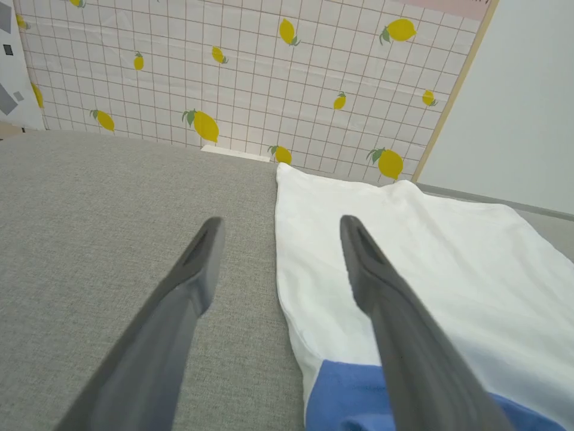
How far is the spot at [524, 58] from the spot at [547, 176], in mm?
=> 465
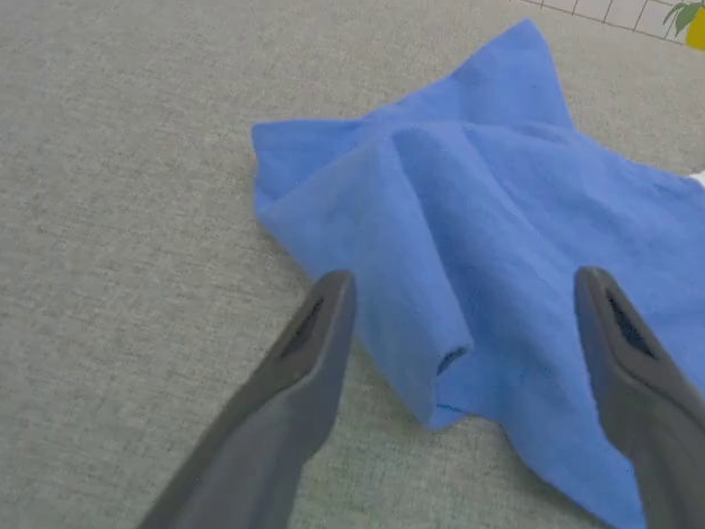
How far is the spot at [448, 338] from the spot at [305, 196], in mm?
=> 65
